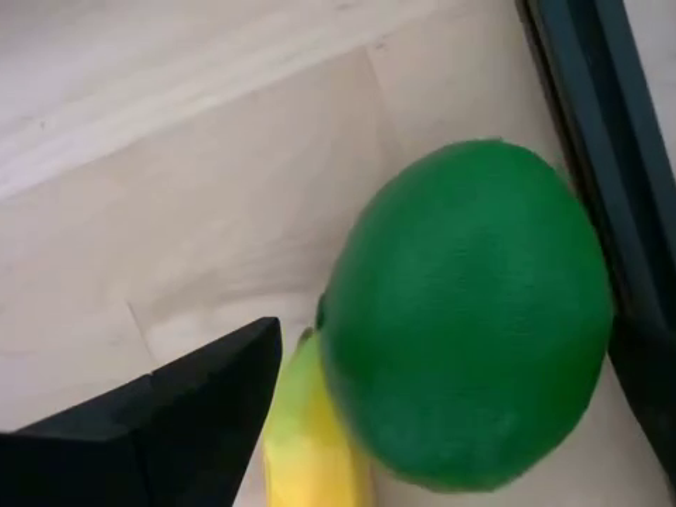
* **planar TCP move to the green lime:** right 0.3 centimeters; up 1.4 centimeters
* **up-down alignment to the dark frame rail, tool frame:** up 3.5 centimeters
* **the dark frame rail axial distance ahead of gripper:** 2.5 centimeters
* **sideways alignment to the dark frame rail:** right 4.9 centimeters
